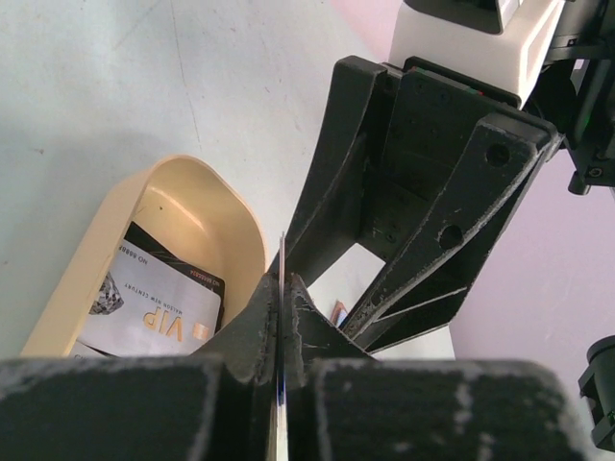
<question>Let me know whether the point at (340,291) is farther from the camera than 0.23 m.</question>
<answer>Yes</answer>
<question>Let me know whether the point at (276,323) is farther from the camera than 0.07 m.</question>
<answer>Yes</answer>
<question>Let me know whether the point at (322,150) is farther from the camera than 0.3 m.</question>
<answer>No</answer>
<question>Let me know whether the point at (473,71) is farther from the camera than 0.06 m.</question>
<answer>Yes</answer>
<question>Let me know whether the point at (605,159) is farther from the camera than 0.08 m.</question>
<answer>Yes</answer>
